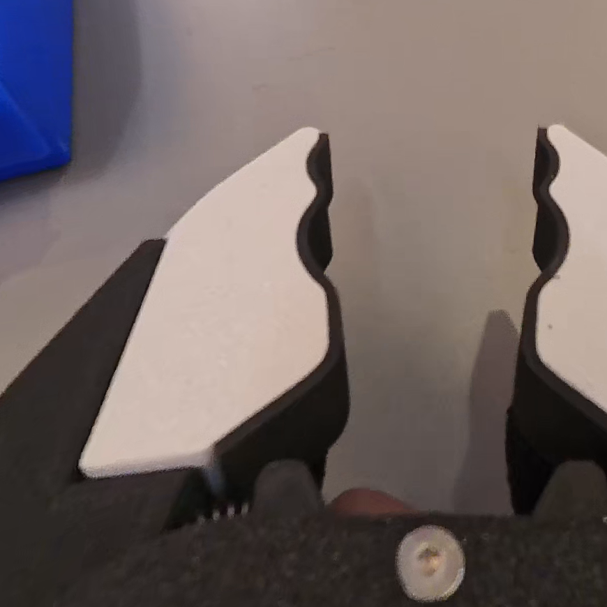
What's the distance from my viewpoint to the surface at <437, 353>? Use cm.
~16.9 cm

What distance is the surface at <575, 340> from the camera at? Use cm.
~7.1 cm

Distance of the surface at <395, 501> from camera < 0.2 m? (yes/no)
Yes

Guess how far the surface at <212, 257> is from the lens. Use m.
~0.094 m

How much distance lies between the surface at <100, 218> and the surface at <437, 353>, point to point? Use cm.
~12.4 cm

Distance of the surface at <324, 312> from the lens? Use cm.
~8.2 cm

